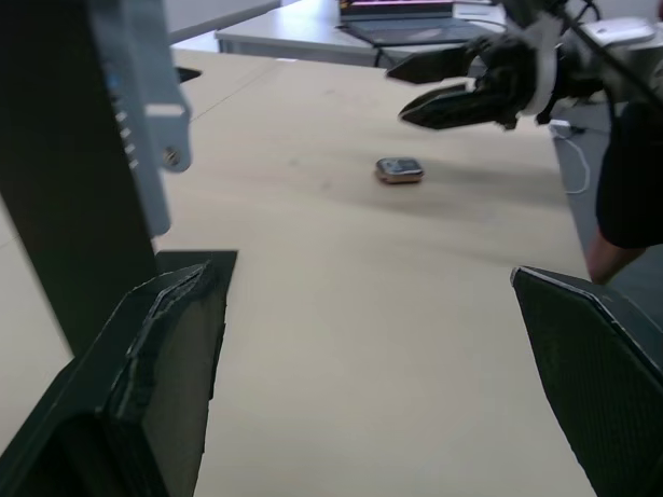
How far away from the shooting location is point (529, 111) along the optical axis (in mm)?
339

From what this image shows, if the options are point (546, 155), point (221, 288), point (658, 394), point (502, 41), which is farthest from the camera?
point (546, 155)

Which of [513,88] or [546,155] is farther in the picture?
[546,155]

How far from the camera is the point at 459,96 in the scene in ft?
1.087

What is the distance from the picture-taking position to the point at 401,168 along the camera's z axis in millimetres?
366

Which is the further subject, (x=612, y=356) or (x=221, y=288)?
(x=221, y=288)

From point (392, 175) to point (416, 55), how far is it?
113 mm

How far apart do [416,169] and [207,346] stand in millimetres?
312

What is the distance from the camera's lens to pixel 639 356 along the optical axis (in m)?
0.061

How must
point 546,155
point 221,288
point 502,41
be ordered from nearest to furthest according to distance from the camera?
point 221,288 → point 502,41 → point 546,155

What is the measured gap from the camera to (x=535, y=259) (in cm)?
28.9

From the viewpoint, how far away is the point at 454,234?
12.17 inches

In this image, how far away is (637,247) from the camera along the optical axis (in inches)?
20.70

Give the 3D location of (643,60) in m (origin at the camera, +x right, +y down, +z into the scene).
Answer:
(0.231, -0.139, 0.308)

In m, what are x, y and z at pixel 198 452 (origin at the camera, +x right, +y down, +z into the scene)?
(-0.023, 0.036, 0.073)

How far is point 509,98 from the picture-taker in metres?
0.329

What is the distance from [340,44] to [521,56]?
0.767 meters

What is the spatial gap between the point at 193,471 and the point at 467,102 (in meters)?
0.325

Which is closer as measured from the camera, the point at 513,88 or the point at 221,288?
the point at 221,288

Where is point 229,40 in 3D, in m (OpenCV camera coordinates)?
(-0.263, -0.532, 1.077)

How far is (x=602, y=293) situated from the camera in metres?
0.072
